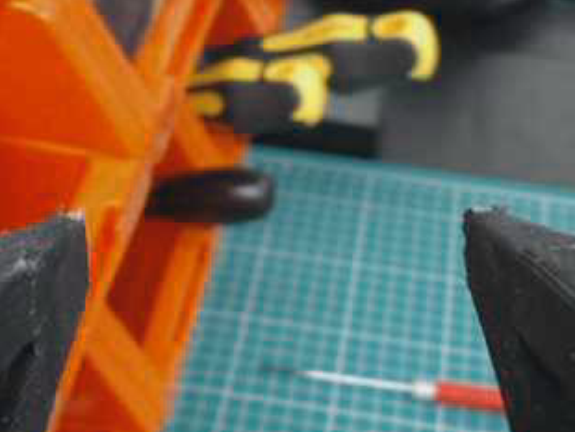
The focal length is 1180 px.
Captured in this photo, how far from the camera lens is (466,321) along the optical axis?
0.59 m

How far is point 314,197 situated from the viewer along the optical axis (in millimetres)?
653

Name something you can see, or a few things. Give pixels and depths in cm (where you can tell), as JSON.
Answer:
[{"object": "thick yellow-and-black screwdriver handles", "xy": [314, 69], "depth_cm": 43.3}, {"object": "mat", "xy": [462, 306]}]

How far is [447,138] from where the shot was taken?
729mm

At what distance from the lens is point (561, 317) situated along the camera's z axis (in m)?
0.12

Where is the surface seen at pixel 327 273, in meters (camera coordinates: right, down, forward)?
(0.020, 0.030, 0.607)

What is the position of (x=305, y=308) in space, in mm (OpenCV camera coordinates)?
(9, 46, 587)

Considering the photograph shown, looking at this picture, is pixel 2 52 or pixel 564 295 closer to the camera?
pixel 564 295

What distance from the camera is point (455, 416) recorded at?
0.54m

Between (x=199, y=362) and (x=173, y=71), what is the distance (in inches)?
10.06

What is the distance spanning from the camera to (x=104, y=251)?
0.26 m

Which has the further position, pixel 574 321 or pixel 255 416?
pixel 255 416

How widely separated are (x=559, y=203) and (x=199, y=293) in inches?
13.49

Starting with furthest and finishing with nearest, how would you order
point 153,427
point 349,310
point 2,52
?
1. point 349,310
2. point 153,427
3. point 2,52

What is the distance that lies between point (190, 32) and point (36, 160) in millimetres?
76

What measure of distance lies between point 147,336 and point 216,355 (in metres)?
0.19

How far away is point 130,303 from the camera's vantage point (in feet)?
1.28

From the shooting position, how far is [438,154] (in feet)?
2.34
